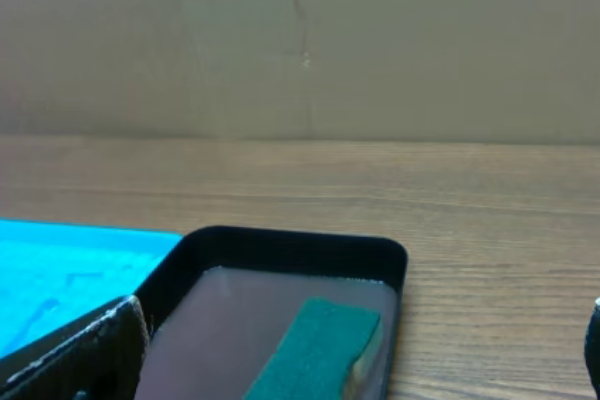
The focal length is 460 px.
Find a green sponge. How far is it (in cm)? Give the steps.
Position in the image: (315, 372)
Edges: (278, 346), (359, 383)
Apparent size = √((359 − 278)² + (383 − 346)²) = 89 px
Actual size ≈ 5.5 cm
Depth = focal length × actual size ÷ apparent size = 460 × 5.5 ÷ 89 = 28.4 cm
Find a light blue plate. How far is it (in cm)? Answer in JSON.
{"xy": [13, 277], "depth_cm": 40.4}
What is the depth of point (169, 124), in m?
0.693
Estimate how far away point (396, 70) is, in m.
0.598
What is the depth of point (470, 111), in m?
0.608
